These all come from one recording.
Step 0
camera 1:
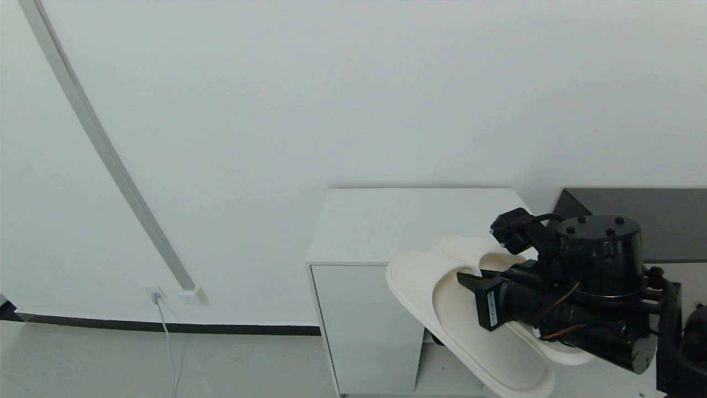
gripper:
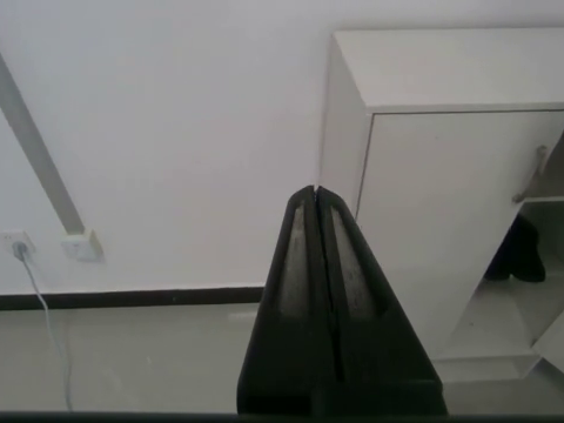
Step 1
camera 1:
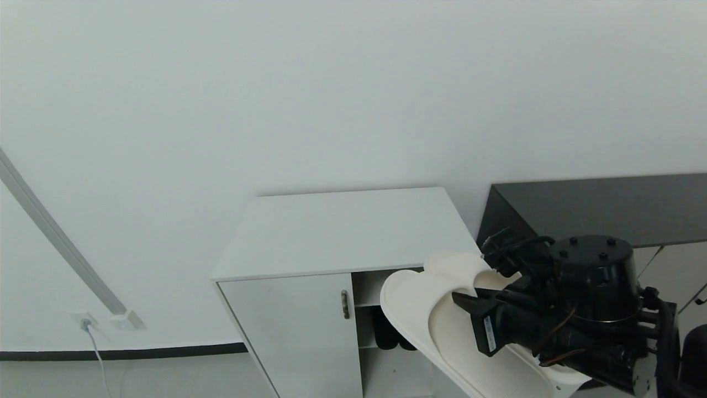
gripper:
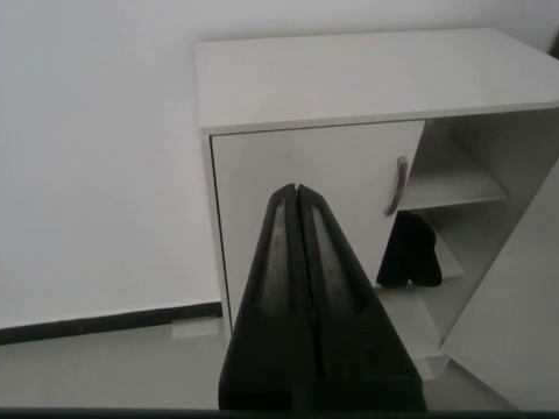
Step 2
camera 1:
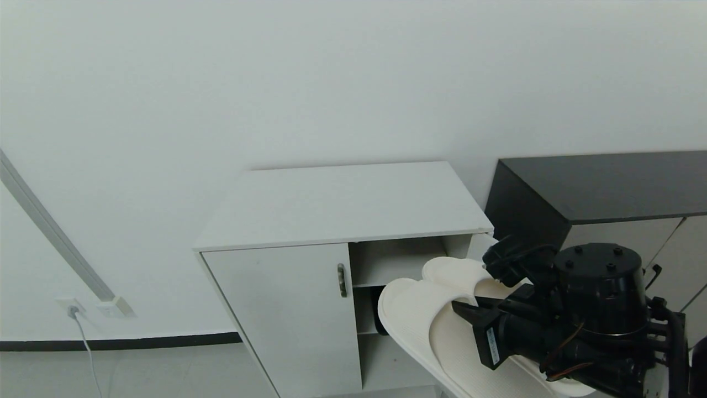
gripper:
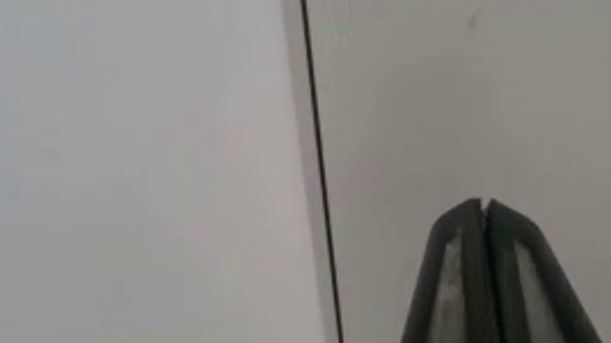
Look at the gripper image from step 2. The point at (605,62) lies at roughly 0.413 m from the camera.
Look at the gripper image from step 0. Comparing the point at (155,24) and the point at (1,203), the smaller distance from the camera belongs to the point at (155,24).
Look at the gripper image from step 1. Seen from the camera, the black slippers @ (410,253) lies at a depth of 0.860 m.
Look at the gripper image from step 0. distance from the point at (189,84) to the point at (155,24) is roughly 0.115 m
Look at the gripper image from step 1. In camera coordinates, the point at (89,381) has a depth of 0.997 m.
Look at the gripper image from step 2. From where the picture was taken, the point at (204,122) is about 0.780 m away.
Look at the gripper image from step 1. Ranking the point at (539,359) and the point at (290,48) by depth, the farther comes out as the point at (539,359).
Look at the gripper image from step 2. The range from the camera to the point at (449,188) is 0.456 m.
